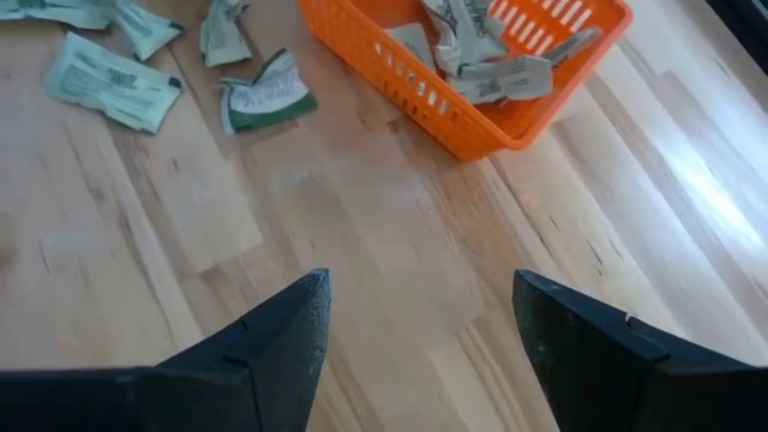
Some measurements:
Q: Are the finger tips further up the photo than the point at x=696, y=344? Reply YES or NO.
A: YES.
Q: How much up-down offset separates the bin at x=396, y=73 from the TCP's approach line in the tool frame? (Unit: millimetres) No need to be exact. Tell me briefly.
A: Offset is 54 millimeters up.
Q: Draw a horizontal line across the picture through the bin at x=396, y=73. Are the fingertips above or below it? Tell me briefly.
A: In the picture, the fingertips are below the bin at x=396, y=73.
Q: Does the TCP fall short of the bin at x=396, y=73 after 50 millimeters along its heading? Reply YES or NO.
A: YES
